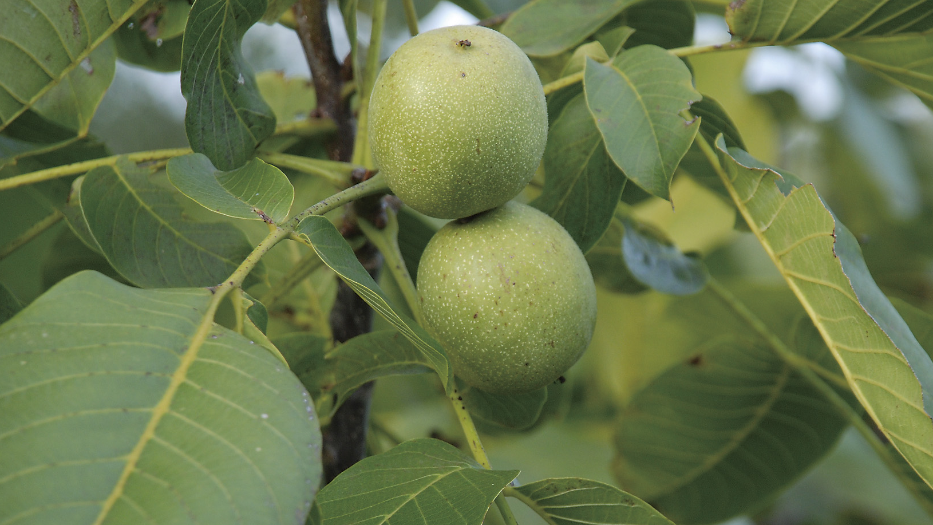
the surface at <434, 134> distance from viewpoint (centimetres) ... 27.2
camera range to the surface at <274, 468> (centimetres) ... 21.4
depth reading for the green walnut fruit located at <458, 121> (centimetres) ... 27.2
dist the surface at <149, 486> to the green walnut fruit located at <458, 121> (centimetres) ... 11.6
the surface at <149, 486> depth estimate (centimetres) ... 20.8
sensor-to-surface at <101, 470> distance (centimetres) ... 20.8
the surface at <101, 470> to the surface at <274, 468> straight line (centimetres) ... 3.2
